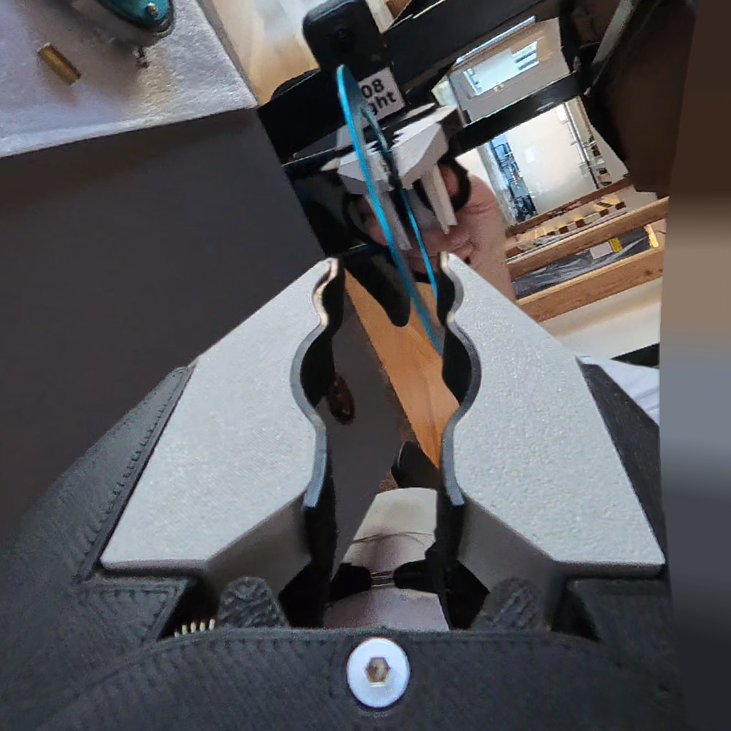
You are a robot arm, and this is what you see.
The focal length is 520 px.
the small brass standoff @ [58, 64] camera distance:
0.204 m
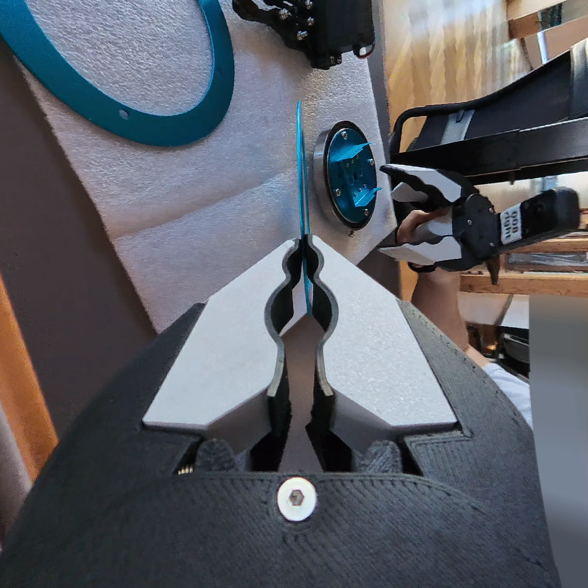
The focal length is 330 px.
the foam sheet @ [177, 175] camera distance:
0.177 m
